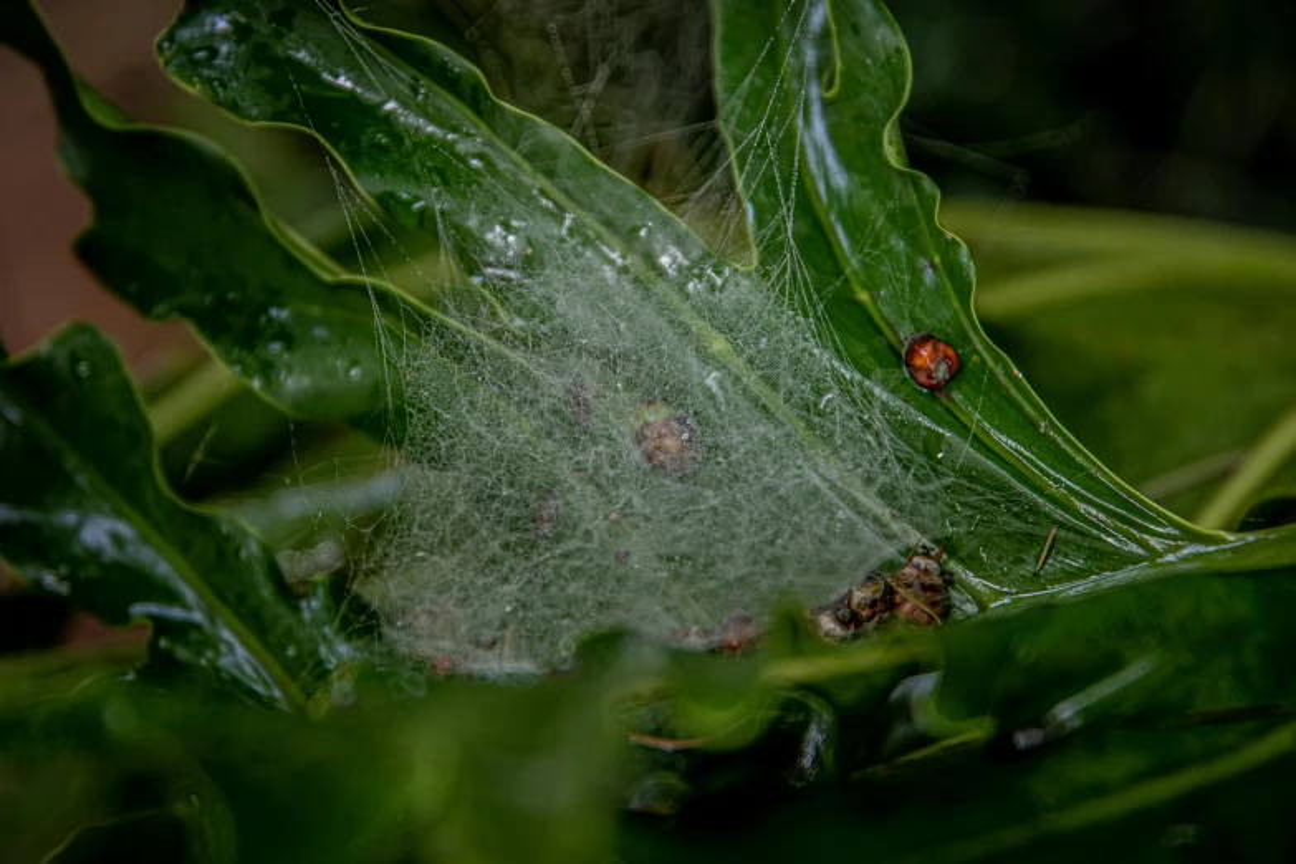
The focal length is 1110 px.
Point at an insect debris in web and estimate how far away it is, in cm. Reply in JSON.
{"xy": [888, 600], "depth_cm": 15.6}
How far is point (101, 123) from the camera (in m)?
0.159
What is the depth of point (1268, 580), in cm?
14.3
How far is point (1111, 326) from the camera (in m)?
0.227
